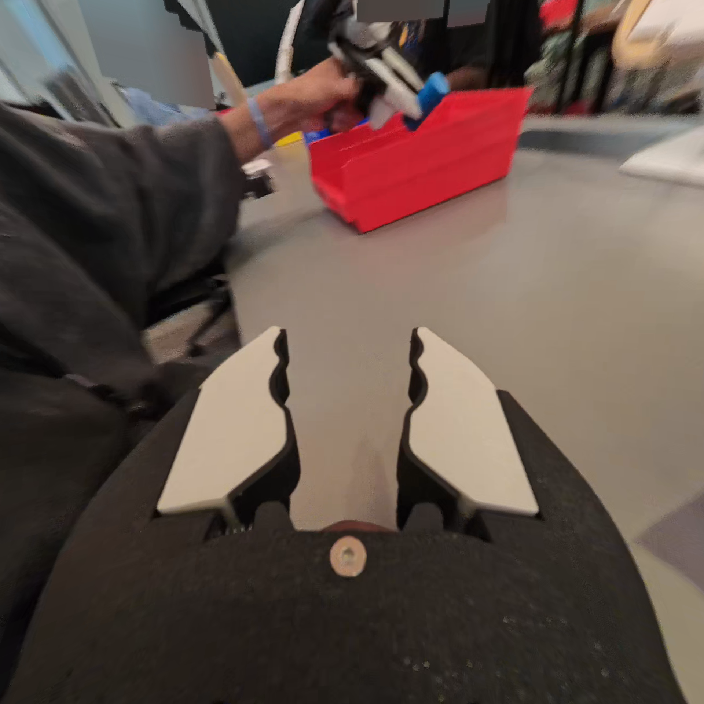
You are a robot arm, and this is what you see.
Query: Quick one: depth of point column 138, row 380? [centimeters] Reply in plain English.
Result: The camera sees point column 138, row 380 at a depth of 31.0 centimeters.
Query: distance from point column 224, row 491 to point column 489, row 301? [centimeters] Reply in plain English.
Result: A string stretched from point column 224, row 491 to point column 489, row 301 would measure 28.8 centimeters.
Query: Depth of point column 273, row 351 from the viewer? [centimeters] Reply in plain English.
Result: The distance from the camera to point column 273, row 351 is 10.8 centimeters.
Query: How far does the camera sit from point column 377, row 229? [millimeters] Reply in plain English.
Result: The distance from the camera to point column 377, row 229 is 460 millimeters.
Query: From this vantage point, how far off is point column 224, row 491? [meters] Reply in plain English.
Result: The depth of point column 224, row 491 is 0.063 meters.
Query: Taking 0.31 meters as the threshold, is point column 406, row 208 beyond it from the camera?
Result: Yes
